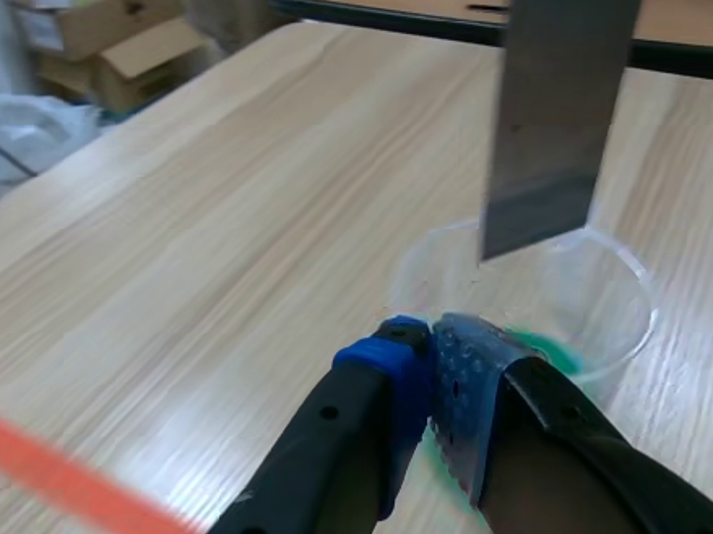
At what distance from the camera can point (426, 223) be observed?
40.5cm

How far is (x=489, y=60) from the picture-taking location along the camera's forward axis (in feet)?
1.917

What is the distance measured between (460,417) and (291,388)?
0.696ft

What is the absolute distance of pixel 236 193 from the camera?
1.463 ft

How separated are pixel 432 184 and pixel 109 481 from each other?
0.900ft

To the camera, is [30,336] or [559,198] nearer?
[559,198]

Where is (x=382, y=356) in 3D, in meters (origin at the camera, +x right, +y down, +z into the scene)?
(0.004, 0.014, 0.100)

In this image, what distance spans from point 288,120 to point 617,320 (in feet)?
1.147

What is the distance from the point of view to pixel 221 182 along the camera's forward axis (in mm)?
460

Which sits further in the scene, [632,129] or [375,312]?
[632,129]

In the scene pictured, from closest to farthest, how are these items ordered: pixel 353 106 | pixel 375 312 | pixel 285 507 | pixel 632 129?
pixel 285 507, pixel 375 312, pixel 632 129, pixel 353 106

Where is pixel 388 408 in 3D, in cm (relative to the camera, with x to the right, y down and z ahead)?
(0.5, 2.1, 9.5)

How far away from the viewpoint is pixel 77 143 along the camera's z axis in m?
1.862

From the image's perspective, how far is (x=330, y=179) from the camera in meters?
0.452

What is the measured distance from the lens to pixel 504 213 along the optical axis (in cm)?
19.0

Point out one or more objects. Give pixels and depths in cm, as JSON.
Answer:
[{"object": "plate", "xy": [554, 78], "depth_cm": 16.4}]

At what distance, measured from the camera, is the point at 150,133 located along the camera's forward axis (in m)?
0.524

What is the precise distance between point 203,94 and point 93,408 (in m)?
0.343
